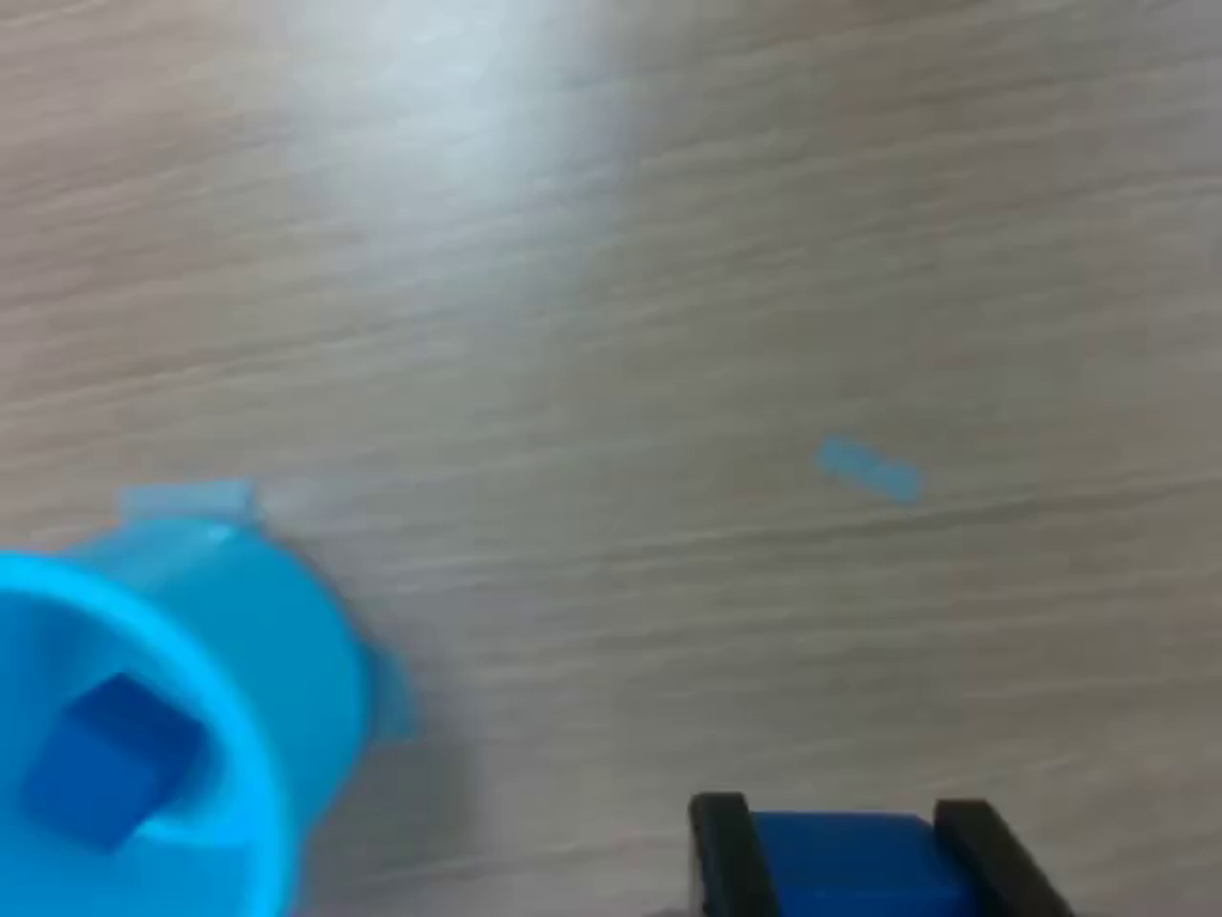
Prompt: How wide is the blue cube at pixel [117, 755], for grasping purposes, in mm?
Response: 29 millimeters.

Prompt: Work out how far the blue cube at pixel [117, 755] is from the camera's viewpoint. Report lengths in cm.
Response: 25.7 centimeters.

